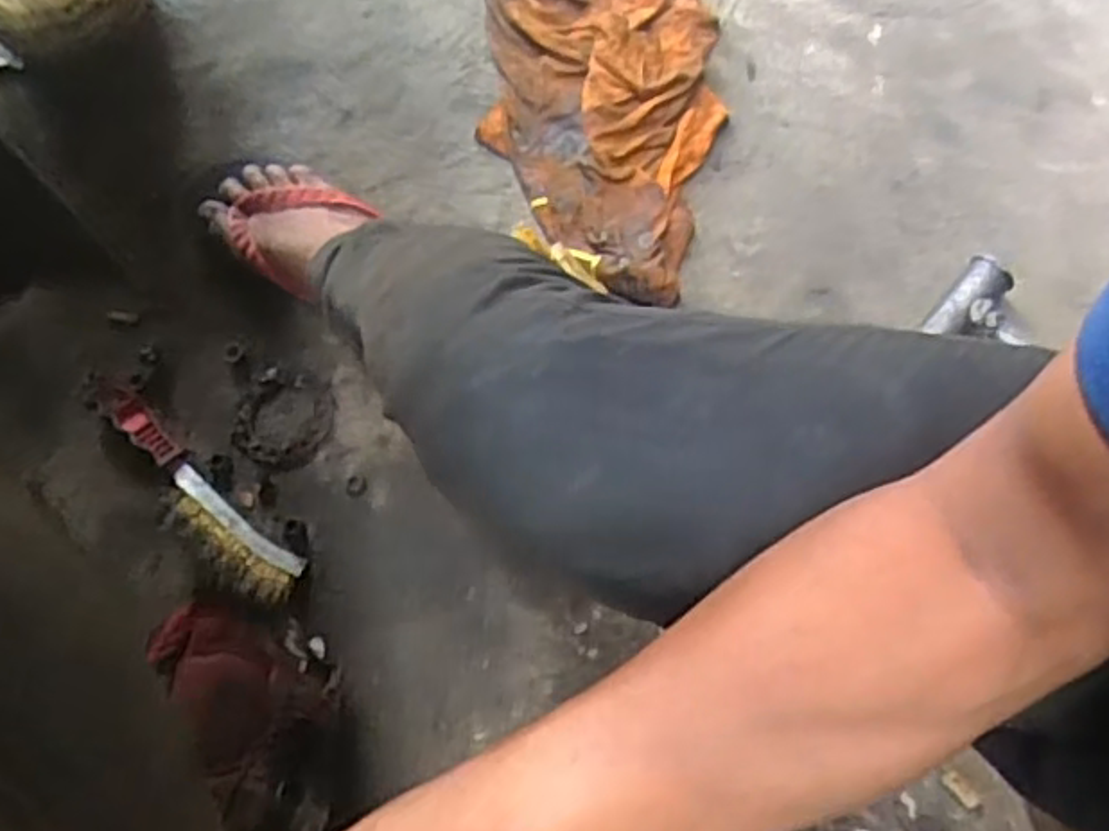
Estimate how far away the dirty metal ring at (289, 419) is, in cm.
83.9
